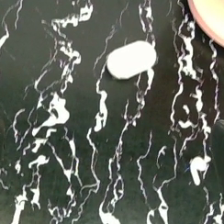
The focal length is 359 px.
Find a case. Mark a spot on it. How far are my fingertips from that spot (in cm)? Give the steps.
Where the fingertips would meet: at (106, 125), depth ≈ 14.9 cm
Case: at (131, 59), depth ≈ 46.0 cm
Forward = object depth − fingertip depth = 46.0 − 14.9 = 31.1 cm
Right of the fingertips ≈ 2.8 cm
Down from the fingertips ≈ -4.4 cm
Total distance = √(forward² + right² + down²) = √(31.1² + 2.8² + (-4.4)²) = 31.5 cm
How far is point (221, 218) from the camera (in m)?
0.416
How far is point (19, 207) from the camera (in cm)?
38.4
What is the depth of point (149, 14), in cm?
51.8
